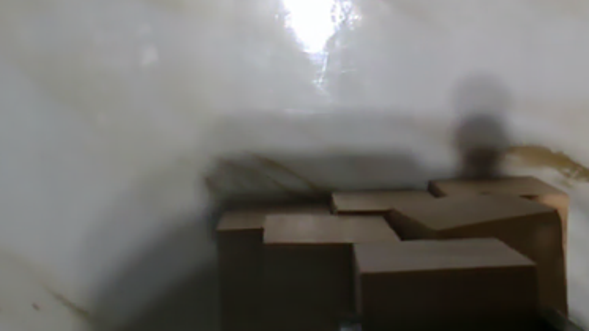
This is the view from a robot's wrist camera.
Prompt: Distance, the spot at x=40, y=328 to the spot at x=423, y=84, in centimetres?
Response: 21.7 centimetres

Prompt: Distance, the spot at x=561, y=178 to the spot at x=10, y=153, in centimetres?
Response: 26.2 centimetres

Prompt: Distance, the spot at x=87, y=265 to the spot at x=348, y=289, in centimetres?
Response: 16.1 centimetres

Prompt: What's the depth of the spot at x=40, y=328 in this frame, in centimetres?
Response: 34.6 centimetres

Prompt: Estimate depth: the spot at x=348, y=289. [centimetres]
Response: 23.2 centimetres

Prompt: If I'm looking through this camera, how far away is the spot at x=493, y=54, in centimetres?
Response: 33.7 centimetres

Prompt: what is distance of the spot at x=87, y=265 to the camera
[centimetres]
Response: 34.3 centimetres

